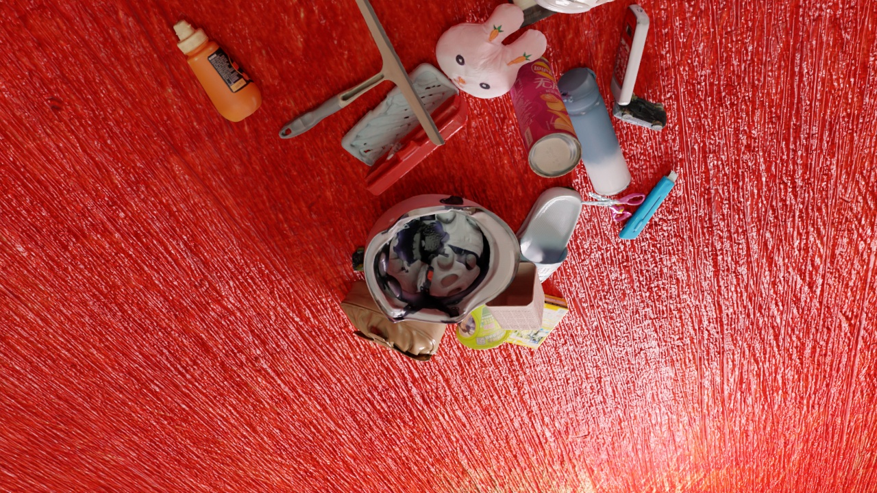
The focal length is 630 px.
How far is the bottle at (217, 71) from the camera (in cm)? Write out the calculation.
Opposite edges: (174, 24), (252, 113)
Real size across the line of sight ≈ 16.6 cm
Size in the image = √((252 - 174)² + (113 - 24)²) = 118 px
Distance = focal length × real size / size in the image = 630 × 16.6 / 118 = 88.6 cm
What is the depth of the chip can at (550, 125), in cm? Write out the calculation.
Opposite edges: (522, 66), (563, 175)
Real size across the line of sight ≈ 16.1 cm
Size in the image = √((563 - 522)² + (175 - 66)²) = 116 px
Distance = focal length × real size / size in the image = 630 × 16.1 / 116 = 87.4 cm
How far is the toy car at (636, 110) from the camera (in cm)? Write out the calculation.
Opposite edges: (614, 104), (666, 119)
Real size across the line of sight ≈ 8.5 cm
Size in the image = √((666 - 614)² + (119 - 104)²) = 54 px
Distance = focal length × real size / size in the image = 630 × 8.5 / 54 = 99.2 cm
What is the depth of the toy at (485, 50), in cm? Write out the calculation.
Opposite edges: (448, 78), (522, 11)
Real size across the line of sight ≈ 13.7 cm
Size in the image = √((522 - 448)² + (78 - 11)²) = 100 px
Distance = focal length × real size / size in the image = 630 × 13.7 / 100 = 86.3 cm
